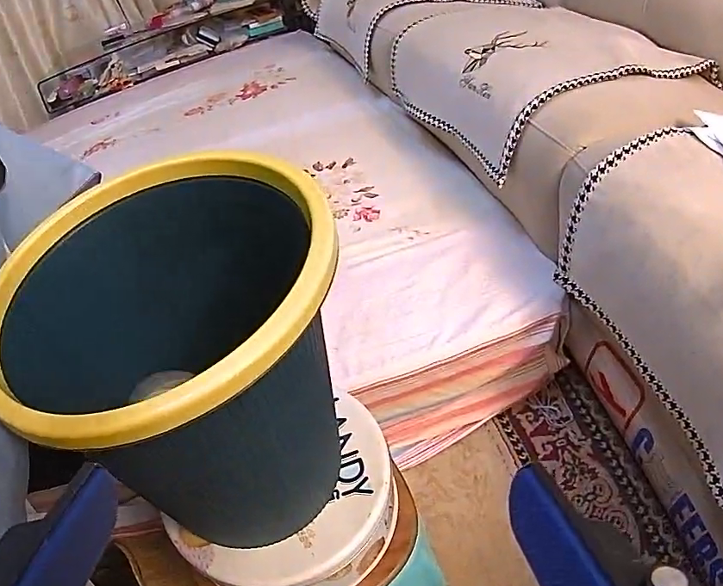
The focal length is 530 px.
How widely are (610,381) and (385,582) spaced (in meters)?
0.543

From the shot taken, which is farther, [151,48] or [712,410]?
[151,48]

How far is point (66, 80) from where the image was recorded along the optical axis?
2.170 m

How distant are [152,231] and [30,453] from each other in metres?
0.189

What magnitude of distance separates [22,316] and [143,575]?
665mm

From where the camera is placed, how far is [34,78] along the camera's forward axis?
7.265ft

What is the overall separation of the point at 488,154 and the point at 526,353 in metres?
0.363

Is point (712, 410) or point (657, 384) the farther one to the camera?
point (657, 384)

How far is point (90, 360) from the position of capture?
0.373 m

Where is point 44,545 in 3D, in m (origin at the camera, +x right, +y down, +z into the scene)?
(-0.052, 0.042, 0.070)

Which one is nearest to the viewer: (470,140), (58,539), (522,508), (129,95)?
(58,539)

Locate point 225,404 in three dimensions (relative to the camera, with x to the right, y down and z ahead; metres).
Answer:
(-0.058, 0.048, 0.219)

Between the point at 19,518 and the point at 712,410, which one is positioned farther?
the point at 712,410

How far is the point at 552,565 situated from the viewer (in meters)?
0.085

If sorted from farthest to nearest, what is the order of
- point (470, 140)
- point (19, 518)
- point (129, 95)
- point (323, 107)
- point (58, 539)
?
point (129, 95), point (323, 107), point (470, 140), point (19, 518), point (58, 539)

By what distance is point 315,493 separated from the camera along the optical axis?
389 millimetres

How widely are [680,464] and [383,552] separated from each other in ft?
1.543

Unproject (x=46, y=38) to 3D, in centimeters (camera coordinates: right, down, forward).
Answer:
(-158.7, -137.2, 217.4)

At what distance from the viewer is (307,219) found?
304 mm

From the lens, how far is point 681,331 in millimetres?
545

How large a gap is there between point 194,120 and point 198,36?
2.727 ft

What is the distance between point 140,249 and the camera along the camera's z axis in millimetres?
383

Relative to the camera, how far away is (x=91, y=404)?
0.367 m
